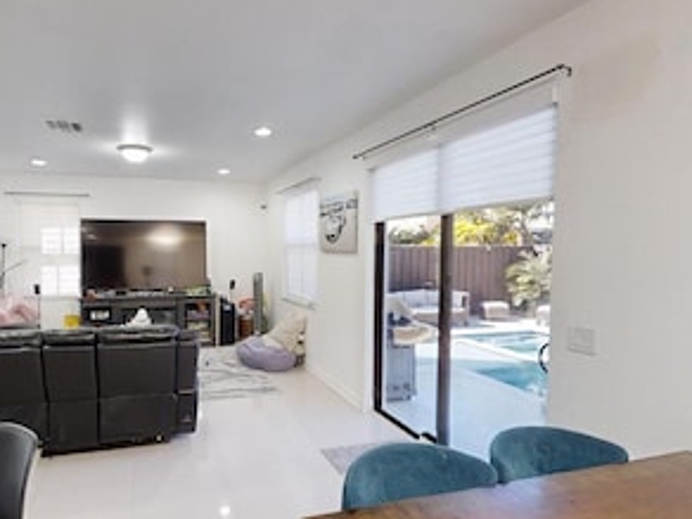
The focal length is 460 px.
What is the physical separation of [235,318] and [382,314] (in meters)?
3.09

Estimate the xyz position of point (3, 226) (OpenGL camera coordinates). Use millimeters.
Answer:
(-4739, 458, -5402)

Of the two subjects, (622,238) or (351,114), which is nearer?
(622,238)

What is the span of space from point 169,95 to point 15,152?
2740 millimetres

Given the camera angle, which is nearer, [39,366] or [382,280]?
[39,366]

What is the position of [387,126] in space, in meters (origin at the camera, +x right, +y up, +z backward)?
(0.23, 1.05, -3.82)

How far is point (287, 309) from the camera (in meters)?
6.10

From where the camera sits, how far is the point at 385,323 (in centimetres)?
417

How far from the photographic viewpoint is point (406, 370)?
4.28 meters

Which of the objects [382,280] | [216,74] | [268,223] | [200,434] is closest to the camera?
[216,74]

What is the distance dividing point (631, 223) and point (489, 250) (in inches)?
41.9

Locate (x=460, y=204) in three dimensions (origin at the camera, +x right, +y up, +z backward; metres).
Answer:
(0.63, 0.34, -3.12)

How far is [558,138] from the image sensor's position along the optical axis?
2532mm

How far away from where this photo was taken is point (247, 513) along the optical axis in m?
2.44

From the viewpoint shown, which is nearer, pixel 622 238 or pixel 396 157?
pixel 622 238

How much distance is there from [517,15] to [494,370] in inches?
128

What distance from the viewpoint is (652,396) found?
2190mm

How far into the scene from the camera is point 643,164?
2195 millimetres

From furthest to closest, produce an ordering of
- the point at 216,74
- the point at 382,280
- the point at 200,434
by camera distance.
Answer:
the point at 382,280
the point at 200,434
the point at 216,74

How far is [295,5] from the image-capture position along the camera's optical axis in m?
2.03

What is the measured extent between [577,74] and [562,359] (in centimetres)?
135

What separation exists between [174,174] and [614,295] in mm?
5243

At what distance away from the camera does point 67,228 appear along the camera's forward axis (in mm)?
5817
